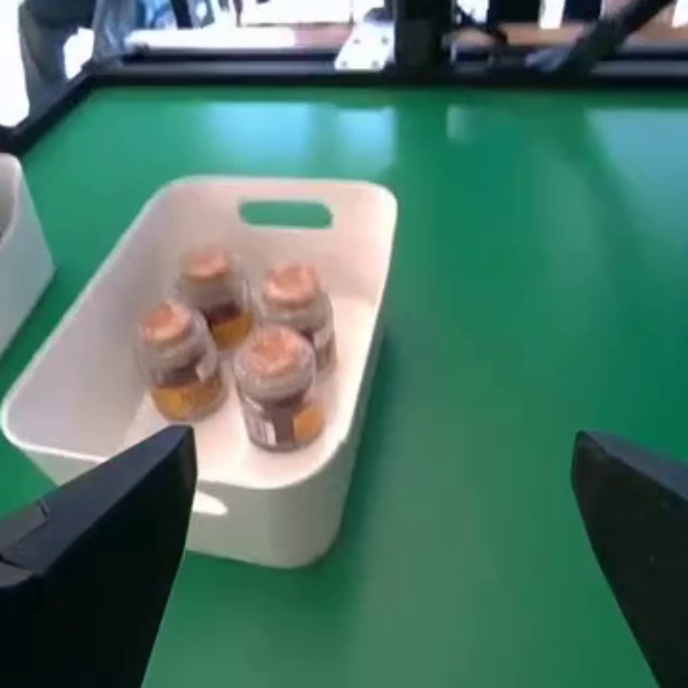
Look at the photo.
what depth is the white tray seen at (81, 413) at Somewhere near 0.298 m.
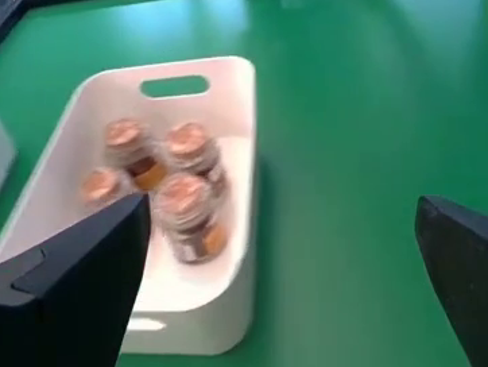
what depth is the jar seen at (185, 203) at Somewhere near 0.270 m.
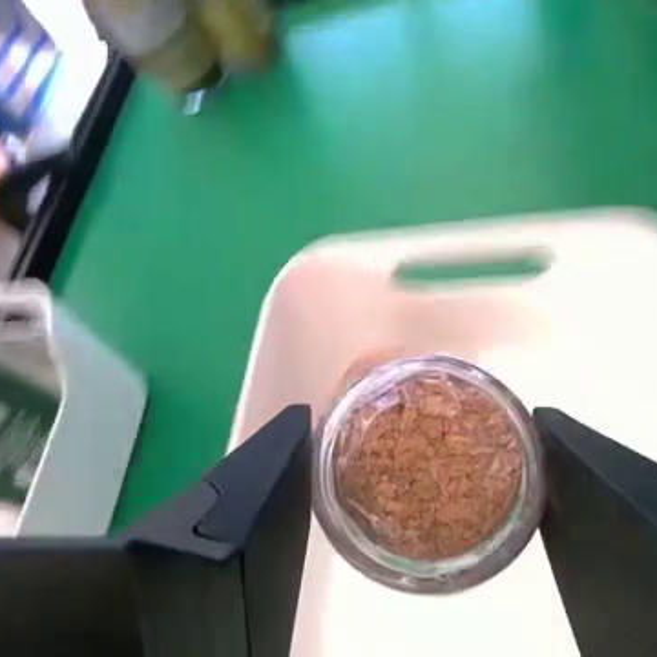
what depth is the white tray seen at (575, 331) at Somewhere near 0.237 m.
